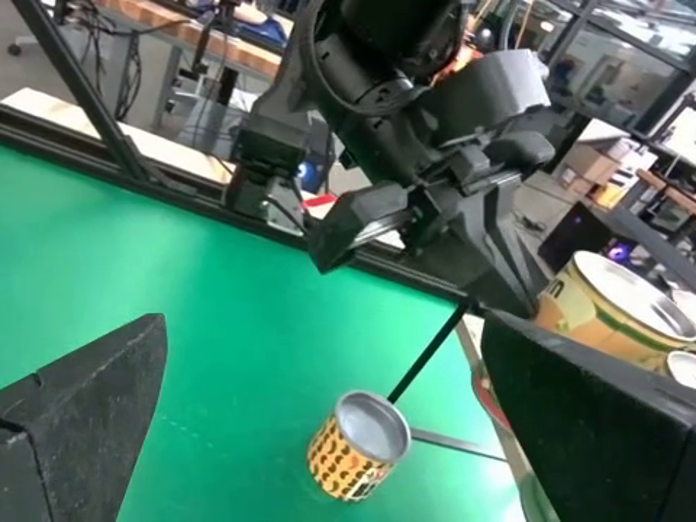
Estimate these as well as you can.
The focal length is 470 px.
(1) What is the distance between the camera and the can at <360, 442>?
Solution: roughly 34.5 cm
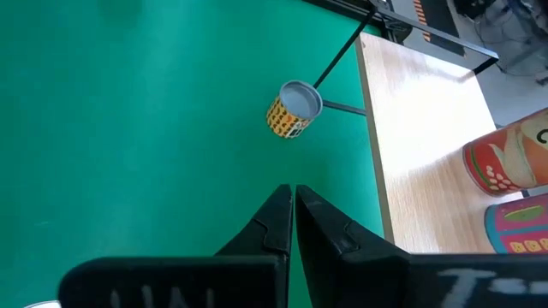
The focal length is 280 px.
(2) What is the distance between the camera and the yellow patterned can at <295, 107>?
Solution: roughly 37.7 cm
